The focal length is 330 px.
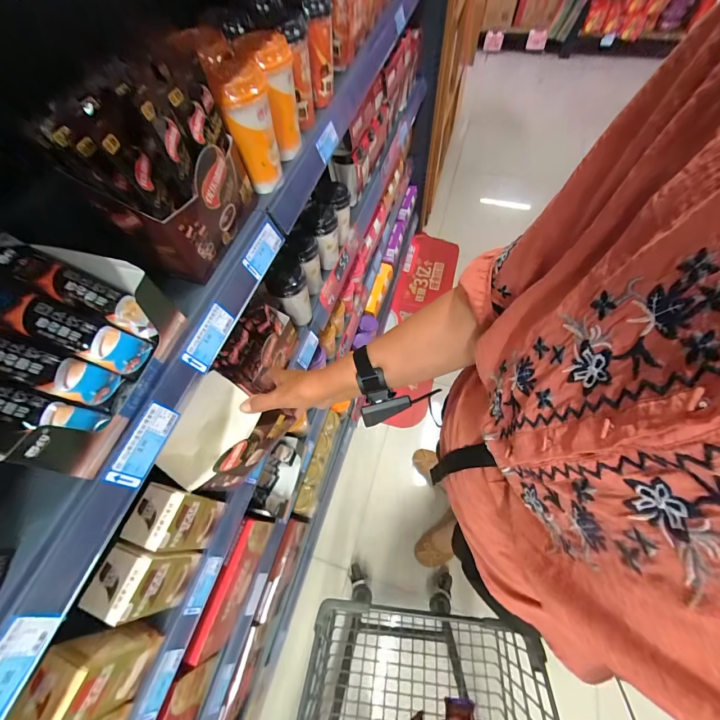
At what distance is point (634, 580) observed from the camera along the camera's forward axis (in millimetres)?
178

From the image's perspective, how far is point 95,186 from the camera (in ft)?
1.041

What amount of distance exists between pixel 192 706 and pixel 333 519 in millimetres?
649

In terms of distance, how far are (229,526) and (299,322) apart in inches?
16.73

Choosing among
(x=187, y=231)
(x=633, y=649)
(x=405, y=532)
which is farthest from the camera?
(x=405, y=532)

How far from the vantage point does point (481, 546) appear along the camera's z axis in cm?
36.5

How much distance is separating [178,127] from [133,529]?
47.8 cm

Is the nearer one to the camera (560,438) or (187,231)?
(560,438)

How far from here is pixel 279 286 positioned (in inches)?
24.58

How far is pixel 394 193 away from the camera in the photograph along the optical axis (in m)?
1.336

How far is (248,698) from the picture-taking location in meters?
0.832

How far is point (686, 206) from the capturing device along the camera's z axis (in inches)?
6.08

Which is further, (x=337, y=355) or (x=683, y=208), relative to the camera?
(x=337, y=355)

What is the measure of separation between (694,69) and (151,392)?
1.534 ft

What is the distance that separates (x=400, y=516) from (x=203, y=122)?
4.366 feet

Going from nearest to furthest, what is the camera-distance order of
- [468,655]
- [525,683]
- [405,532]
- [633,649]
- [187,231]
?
1. [633,649]
2. [187,231]
3. [525,683]
4. [468,655]
5. [405,532]

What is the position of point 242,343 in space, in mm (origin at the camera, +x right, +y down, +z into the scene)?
(-218, -31, 606)

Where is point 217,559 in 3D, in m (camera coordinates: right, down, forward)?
(-0.241, 0.337, 0.550)

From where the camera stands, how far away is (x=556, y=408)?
215mm

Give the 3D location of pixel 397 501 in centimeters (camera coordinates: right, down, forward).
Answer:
(15.2, 57.3, 132.2)

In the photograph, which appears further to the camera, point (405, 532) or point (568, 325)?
point (405, 532)

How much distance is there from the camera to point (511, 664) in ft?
1.940

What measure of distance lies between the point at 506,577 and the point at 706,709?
0.197m
